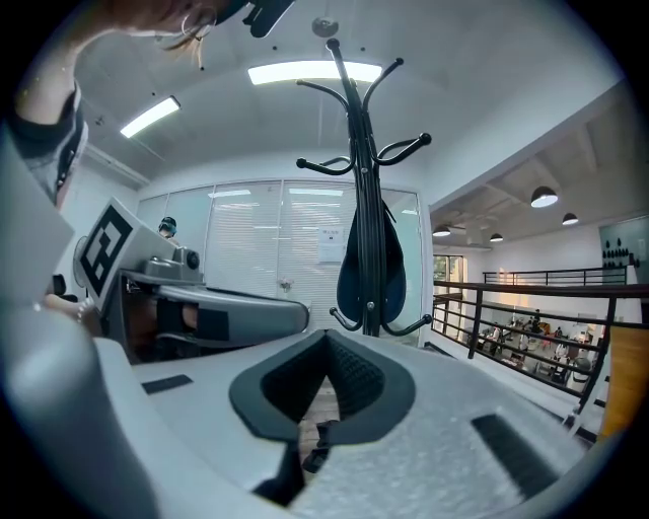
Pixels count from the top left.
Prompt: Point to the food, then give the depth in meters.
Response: I can't tell, because I don't see any food.

